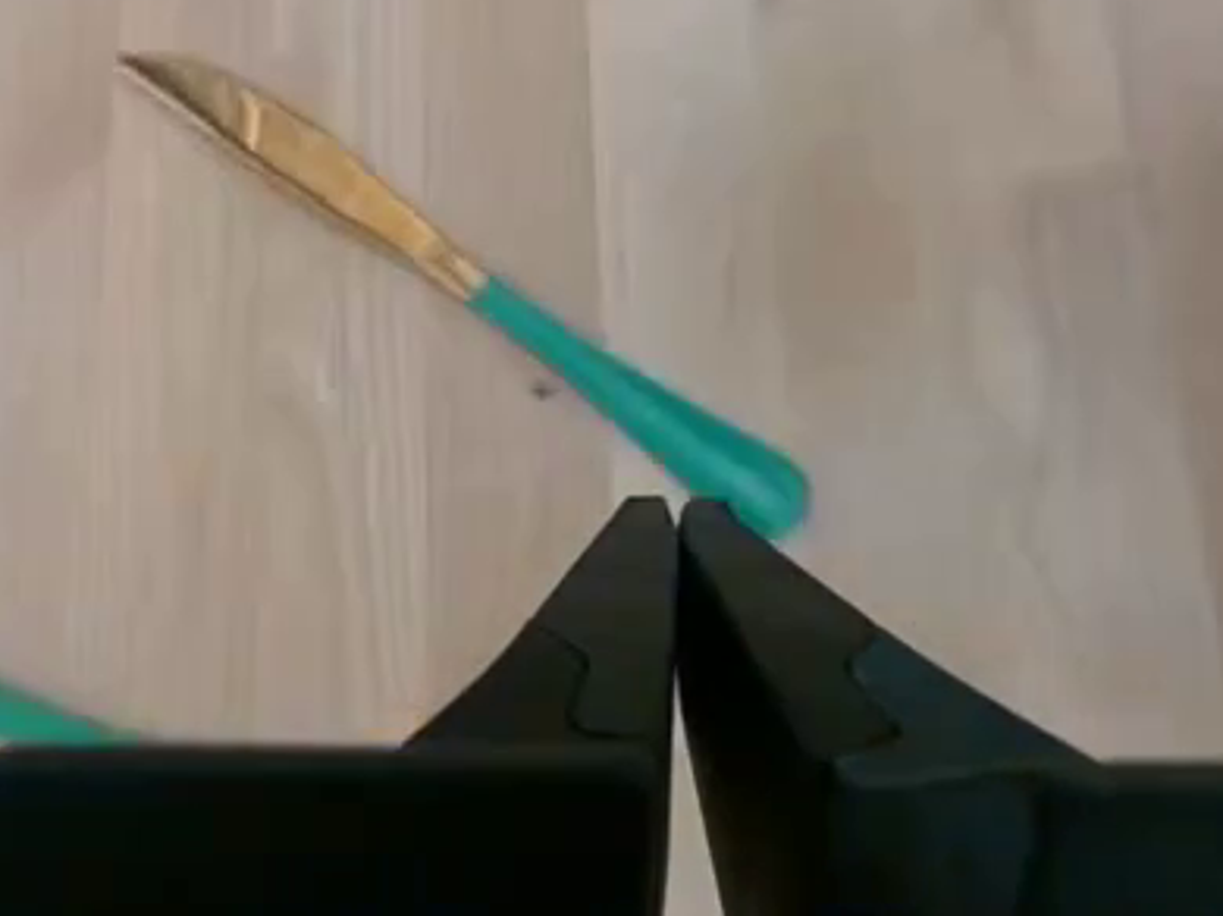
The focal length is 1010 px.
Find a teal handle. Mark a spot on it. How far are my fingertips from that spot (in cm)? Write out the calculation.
Where the fingertips would meet: at (667, 545), depth ~ 10.9 cm
Teal handle: at (735, 472), depth ~ 25.6 cm
Forward = object depth - fingertip depth = 25.6 - 10.9 = 14.7 cm
Right of the fingertips ~ 3.1 cm
Down from the fingertips ~ 0.6 cm
Straight-line distance = sqrt(forward**2 + right**2 + down**2) = sqrt(14.7**2 + 3.1**2 + 0.6**2) = 15.0 cm
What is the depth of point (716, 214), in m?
0.27
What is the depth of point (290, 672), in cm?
25.6
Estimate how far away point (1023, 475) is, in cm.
25.0
